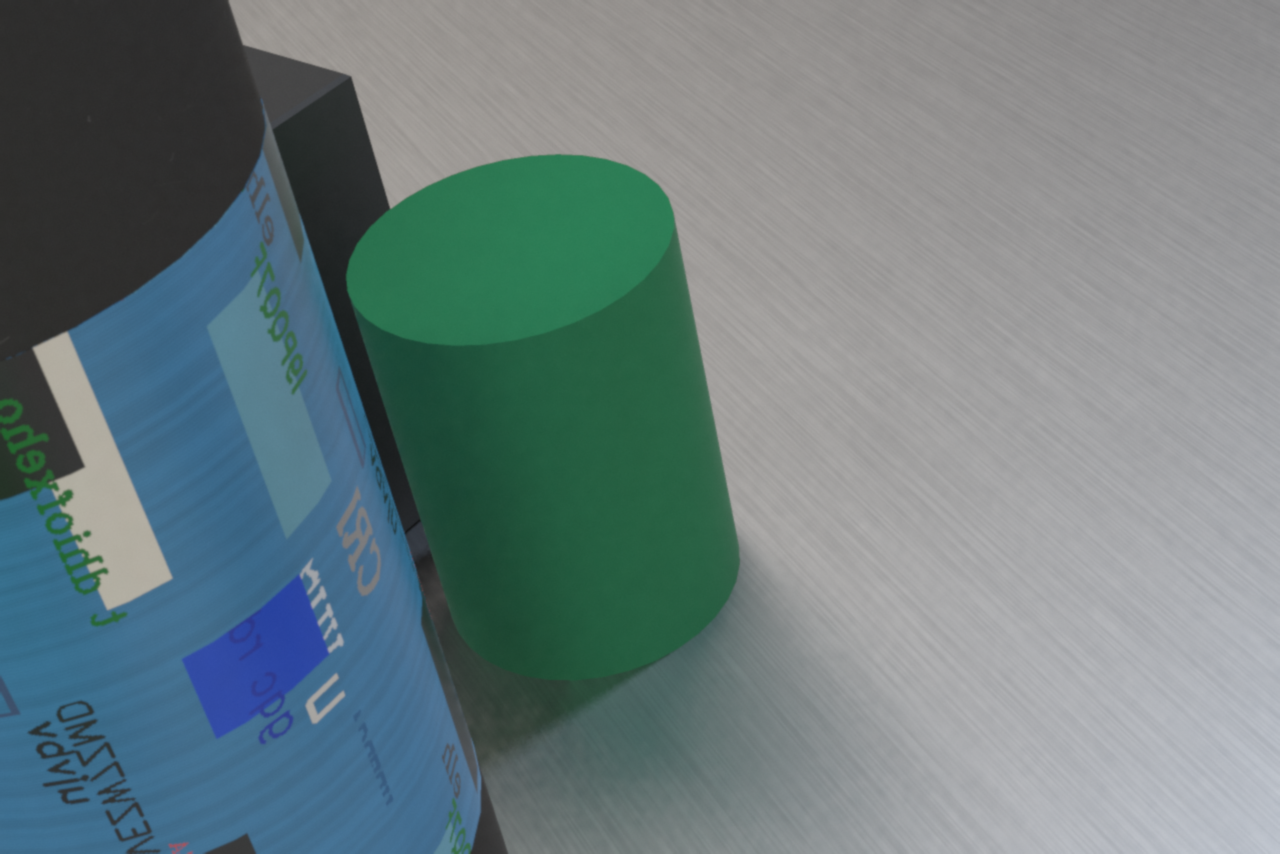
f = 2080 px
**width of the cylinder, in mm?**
54

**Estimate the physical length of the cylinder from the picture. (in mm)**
93

